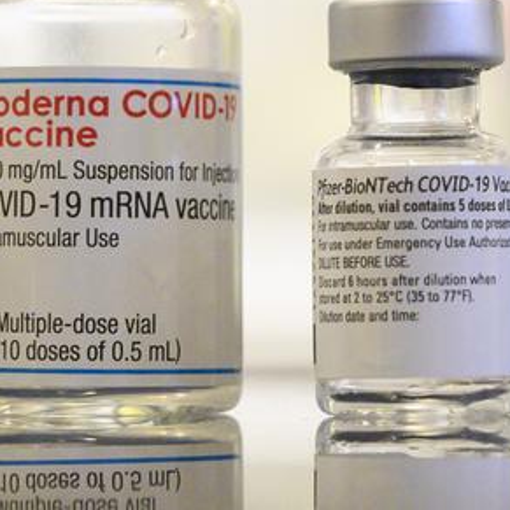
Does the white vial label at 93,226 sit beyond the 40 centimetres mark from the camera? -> No
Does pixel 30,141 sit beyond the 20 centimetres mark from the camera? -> Yes
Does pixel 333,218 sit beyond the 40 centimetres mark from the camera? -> No
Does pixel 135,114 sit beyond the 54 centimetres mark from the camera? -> No
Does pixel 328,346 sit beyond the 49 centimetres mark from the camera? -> No
